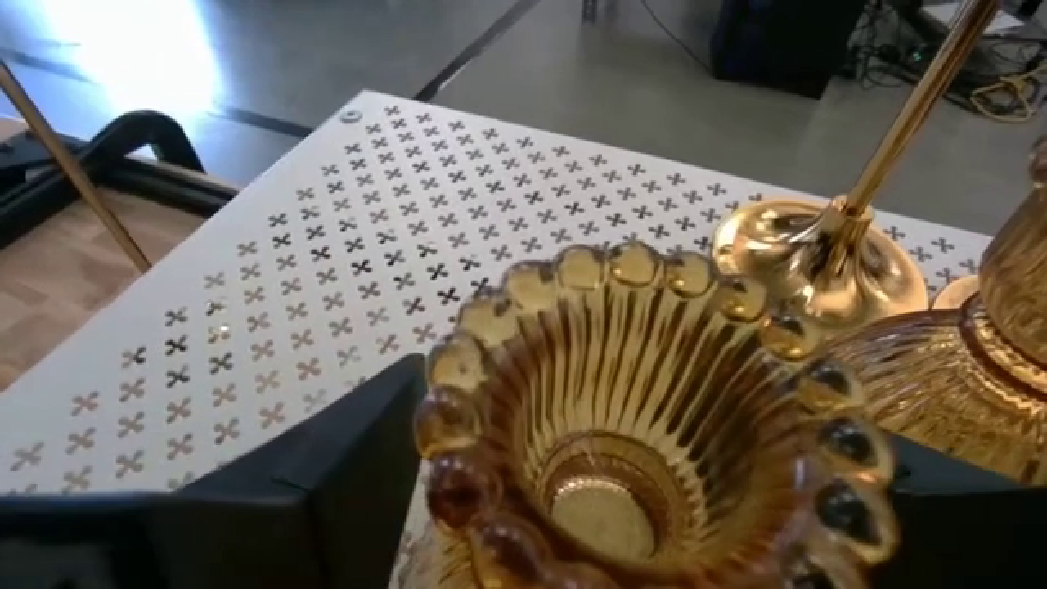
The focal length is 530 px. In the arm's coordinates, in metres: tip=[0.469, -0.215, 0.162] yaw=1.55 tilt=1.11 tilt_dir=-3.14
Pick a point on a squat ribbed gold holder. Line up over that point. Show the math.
Squat ribbed gold holder: at (645, 416)
Going straight down, the gripper lands at: (572, 384)
Gap right in the image ≈ 0.011 m
Gap up in the image ≈ -0.013 m
Image right, in the arm's axes = (cos(yaw), sin(yaw)) = (cos(1.55), sin(1.55)) = (0.021, 1.000)
Image up, in the arm's axes = (-sin(yaw), cos(yaw)) = (-1.000, 0.021)
Move = gap right × image right + gap up × image up = 0.011 × (0.021, 1.000) + (-0.013) × (-1.000, 0.021) = (0.013, 0.011) m
Goal = tip + move = (0.469, -0.215) + (0.013, 0.011) = (0.482, -0.204) m
Length of the move = √(0.013² + 0.011²) = 0.017 m
Lined up before moving (within 0.02 m)? 0.017 < 0.02, so yes
